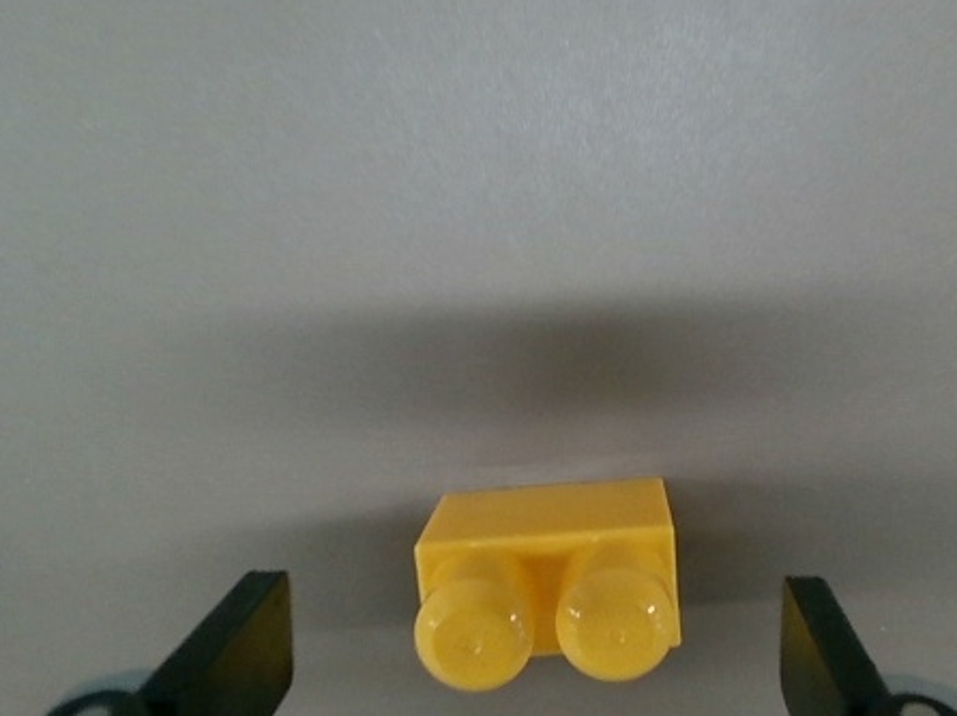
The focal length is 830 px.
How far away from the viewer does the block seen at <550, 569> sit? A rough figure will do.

Its depth is about 8 inches.

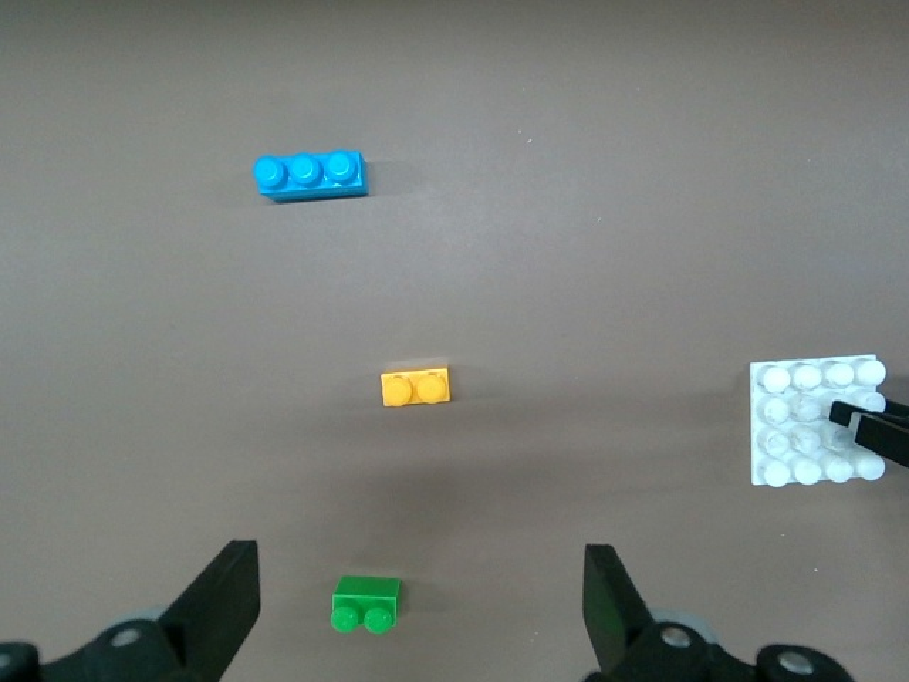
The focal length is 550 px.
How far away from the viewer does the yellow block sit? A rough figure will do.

Its depth is about 20 inches.

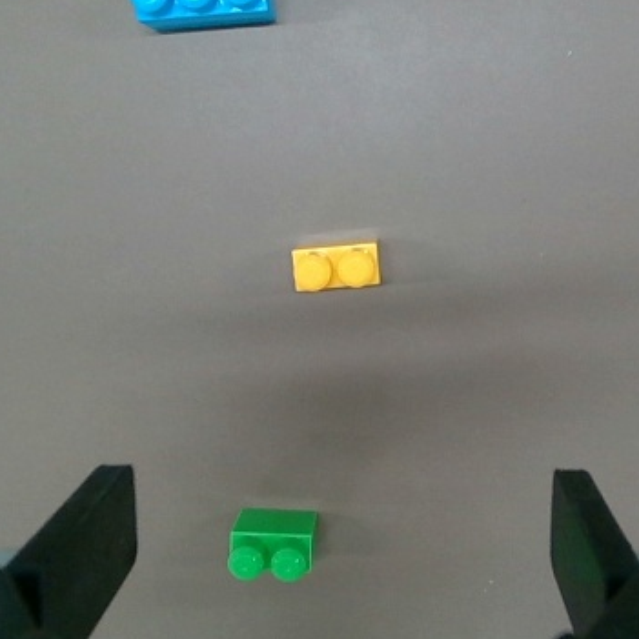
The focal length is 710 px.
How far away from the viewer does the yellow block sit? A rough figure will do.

Its depth is about 20 inches.

